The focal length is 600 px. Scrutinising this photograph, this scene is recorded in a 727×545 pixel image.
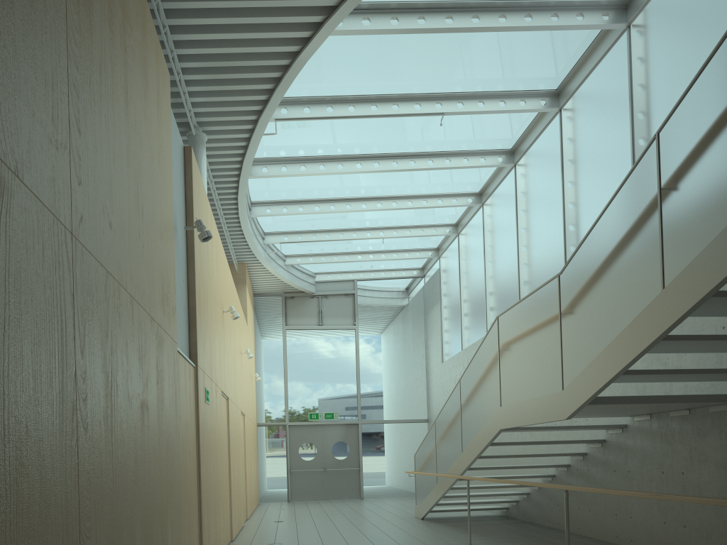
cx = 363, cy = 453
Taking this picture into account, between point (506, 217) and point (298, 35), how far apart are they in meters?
5.61

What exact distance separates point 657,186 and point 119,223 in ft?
10.5

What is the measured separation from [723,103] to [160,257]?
3426 mm

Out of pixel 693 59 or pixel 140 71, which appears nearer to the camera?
pixel 140 71

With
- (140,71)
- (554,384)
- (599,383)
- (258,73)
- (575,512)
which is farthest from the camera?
(575,512)

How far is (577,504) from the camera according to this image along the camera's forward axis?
26.9ft

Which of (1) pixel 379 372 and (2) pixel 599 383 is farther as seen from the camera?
(1) pixel 379 372

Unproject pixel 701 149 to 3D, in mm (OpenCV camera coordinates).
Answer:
(1886, -1697, 3371)

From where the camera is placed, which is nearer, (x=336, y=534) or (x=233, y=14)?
(x=233, y=14)

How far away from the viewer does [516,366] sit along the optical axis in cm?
617

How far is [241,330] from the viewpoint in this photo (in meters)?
11.4

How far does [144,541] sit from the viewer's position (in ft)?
11.1

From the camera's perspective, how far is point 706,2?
552 centimetres

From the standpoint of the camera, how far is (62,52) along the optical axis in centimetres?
232

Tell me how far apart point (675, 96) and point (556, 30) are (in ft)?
6.39

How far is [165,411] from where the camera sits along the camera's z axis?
4.07 meters

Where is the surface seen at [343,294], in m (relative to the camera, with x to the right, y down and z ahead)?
(-0.54, -4.37, 16.66)

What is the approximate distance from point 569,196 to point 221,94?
469 cm

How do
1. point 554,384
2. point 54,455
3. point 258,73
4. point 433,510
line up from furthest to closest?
1. point 433,510
2. point 258,73
3. point 554,384
4. point 54,455

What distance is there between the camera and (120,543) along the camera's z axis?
2.91 metres

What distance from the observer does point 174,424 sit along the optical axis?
4383 millimetres

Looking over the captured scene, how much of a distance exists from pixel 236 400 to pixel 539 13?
6.43 meters

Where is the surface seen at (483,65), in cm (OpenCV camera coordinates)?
(151, -488, 760)
